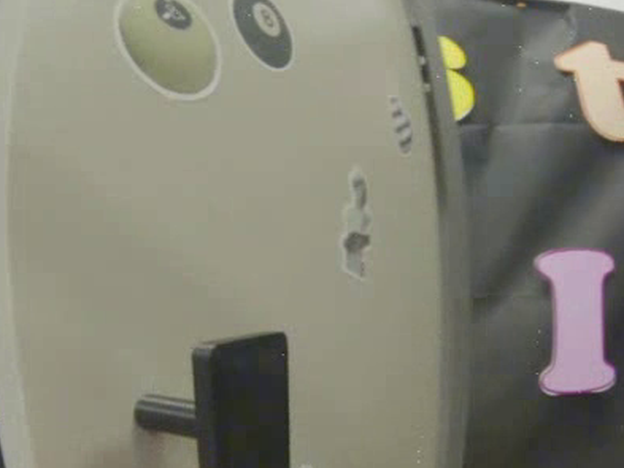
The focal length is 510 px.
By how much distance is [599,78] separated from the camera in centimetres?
93.7

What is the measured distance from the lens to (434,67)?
45.5cm

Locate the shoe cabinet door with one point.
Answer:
[170,314]

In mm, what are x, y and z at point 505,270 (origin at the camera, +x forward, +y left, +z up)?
(932, -370, -61)

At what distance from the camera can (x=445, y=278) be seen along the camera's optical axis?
0.416 metres

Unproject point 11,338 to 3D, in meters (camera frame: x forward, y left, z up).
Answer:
(0.096, 0.066, -0.023)

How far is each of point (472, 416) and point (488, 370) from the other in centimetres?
10.9

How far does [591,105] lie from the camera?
3.068ft

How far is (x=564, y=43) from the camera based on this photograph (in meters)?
0.965

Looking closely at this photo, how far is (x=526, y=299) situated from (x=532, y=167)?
298mm

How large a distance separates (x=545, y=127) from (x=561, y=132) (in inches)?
1.36

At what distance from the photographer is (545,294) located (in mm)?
910

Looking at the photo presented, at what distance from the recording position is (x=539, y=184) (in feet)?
3.082

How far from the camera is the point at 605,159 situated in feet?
3.008
